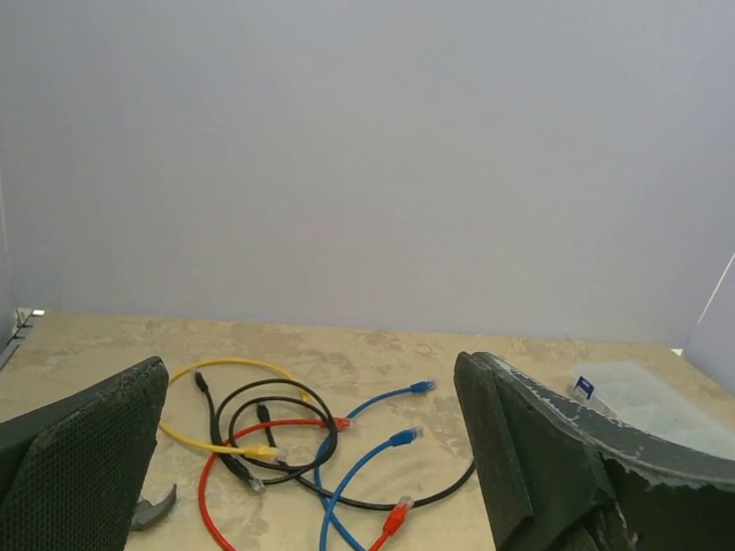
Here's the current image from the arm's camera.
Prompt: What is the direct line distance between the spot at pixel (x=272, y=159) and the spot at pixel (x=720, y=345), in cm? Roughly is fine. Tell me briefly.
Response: The distance is about 87 centimetres.

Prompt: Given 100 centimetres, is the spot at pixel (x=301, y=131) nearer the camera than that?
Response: Yes

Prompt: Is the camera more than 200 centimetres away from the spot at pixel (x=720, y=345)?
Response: No

